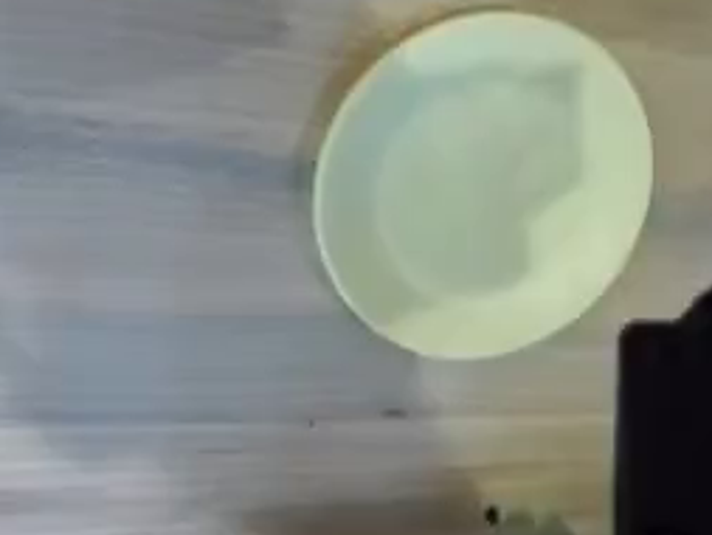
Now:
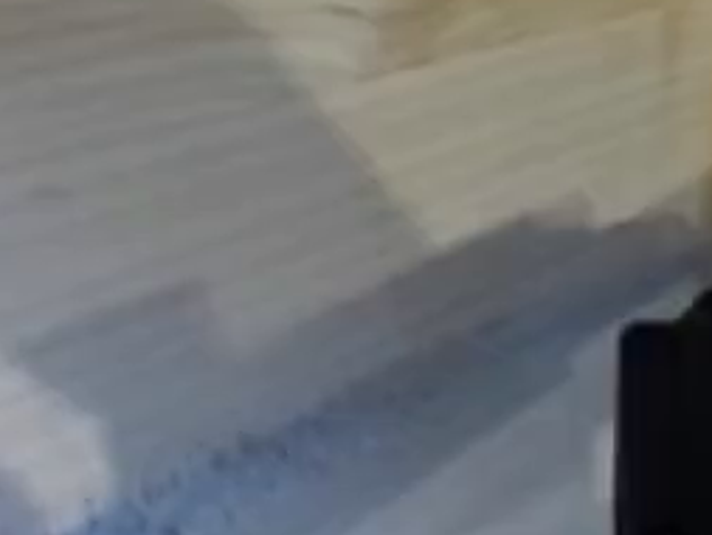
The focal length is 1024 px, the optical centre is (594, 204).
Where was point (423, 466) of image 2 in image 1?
[14, 191]
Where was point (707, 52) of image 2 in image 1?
[322, 20]
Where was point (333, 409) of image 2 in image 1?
out of view
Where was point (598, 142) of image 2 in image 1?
[208, 39]
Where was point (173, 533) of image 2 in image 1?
out of view
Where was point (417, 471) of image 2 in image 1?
[9, 193]
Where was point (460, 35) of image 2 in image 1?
out of view
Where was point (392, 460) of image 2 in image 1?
out of view
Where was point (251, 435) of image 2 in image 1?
out of view
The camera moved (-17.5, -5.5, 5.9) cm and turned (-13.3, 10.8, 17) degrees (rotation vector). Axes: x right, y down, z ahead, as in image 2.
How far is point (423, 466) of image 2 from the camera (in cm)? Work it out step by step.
In image 1: (14, 191)
Lens distortion: small
Without the rotation = (14, 191) rotated by (13.3, -10.8, -17) degrees = (-293, 164)
Shift in x = -293 - 423 = -716 px
Pixels from centre = -293 - 594 = -887 px
Depth = (focal length * move right - pixels from centre * move ahead) / shift = (1024 * (-17.5) - (-887) * 5.9) / (-716) = (-17920 - (-5233.3)) / (-716) = -12686.7 / (-716) = 17.7 cm
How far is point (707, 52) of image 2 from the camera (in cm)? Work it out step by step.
In image 1: (322, 20)
Lens distortion: small
Without the rotation = (322, 20) rotated by (13.3, -10.8, -17) degrees = (-11, -128)
Shift in x = -11 - 707 = -718 px
Pixels from centre = -11 - 594 = -605 px
Depth = (focal length * move right - pixels from centre * move ahead) / shift = (1024 * (-17.5) - (-605) * 5.9) / (-718) = (-17920 - (-3569.5)) / (-718) = -14350.5 / (-718) = 20.0 cm
